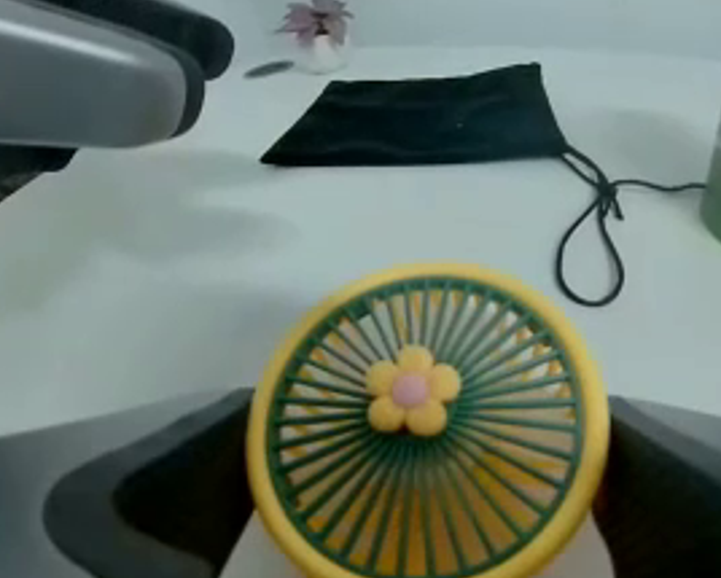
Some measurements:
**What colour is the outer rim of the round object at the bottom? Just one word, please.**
Yellow

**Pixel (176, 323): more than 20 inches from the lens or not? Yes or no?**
No

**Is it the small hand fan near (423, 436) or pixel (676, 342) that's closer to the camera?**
The small hand fan near (423, 436)

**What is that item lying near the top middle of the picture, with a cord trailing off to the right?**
A black drawstring pouch

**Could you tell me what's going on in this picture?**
A gripper's dark jaws are around a small round fan with a flower at its center, above a white surface where a black drawstring pouch and a small vase with a pinkish plant sit.

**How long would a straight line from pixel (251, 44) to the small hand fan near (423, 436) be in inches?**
27.9 inches

